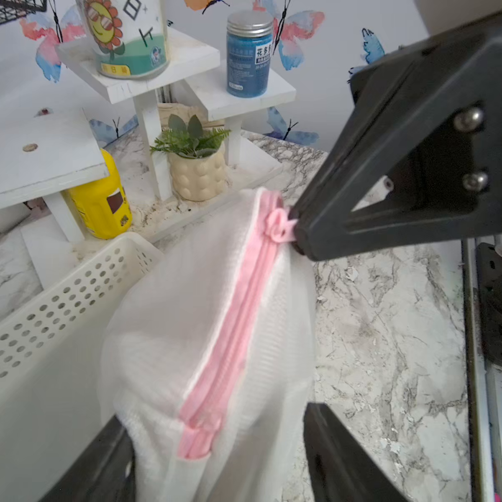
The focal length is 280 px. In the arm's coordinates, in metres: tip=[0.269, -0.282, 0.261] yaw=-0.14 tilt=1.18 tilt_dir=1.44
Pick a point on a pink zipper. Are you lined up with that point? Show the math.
Pink zipper: pixel (235, 321)
Spot straight below the gripper: (223, 415)
Offset right in the picture ≈ 0.004 m
Offset up in the picture ≈ 0.019 m
Picture right, in the arm's axes = (cos(yaw), sin(yaw)) = (cos(-0.14), sin(-0.14)) = (0.990, -0.140)
Picture up, in the arm's axes = (-sin(yaw), cos(yaw)) = (0.140, 0.990)
Move = offset right × picture right + offset up × picture up = 0.004 × (0.990, -0.140) + 0.019 × (0.140, 0.990) = (0.007, 0.018) m
New position = tip + move = (0.269, -0.282) + (0.007, 0.018) = (0.276, -0.264) m
Distance to move = √(0.007² + 0.018²) = 0.019 m
Lined up (within 0.02 m)? 0.019 < 0.02, so yes
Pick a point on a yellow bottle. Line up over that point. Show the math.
Yellow bottle: pixel (101, 203)
Spot straight below the gripper: (223, 415)
Offset right in the picture ≈ -0.175 m
Offset up in the picture ≈ 0.286 m
Picture right, in the arm's axes = (cos(yaw), sin(yaw)) = (cos(-0.14), sin(-0.14)) = (0.990, -0.140)
Picture up, in the arm's axes = (-sin(yaw), cos(yaw)) = (0.140, 0.990)
Move = offset right × picture right + offset up × picture up = -0.175 × (0.990, -0.140) + 0.286 × (0.140, 0.990) = (-0.133, 0.308) m
New position = tip + move = (0.269, -0.282) + (-0.133, 0.308) = (0.136, 0.026) m
Distance to move = √((-0.133)² + 0.308²) = 0.335 m
Lined up before the move (within 0.02 m)? 0.335 ≥ 0.02, so no
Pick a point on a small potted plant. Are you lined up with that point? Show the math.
Small potted plant: pixel (195, 170)
Spot straight below the gripper: (223, 415)
Offset right in the picture ≈ -0.048 m
Offset up in the picture ≈ 0.371 m
Picture right, in the arm's axes = (cos(yaw), sin(yaw)) = (cos(-0.14), sin(-0.14)) = (0.990, -0.140)
Picture up, in the arm's axes = (-sin(yaw), cos(yaw)) = (0.140, 0.990)
Move = offset right × picture right + offset up × picture up = -0.048 × (0.990, -0.140) + 0.371 × (0.140, 0.990) = (0.004, 0.374) m
New position = tip + move = (0.269, -0.282) + (0.004, 0.374) = (0.273, 0.092) m
Distance to move = √(0.004² + 0.374²) = 0.374 m
Lined up (within 0.02 m)? 0.374 ≥ 0.02, so no
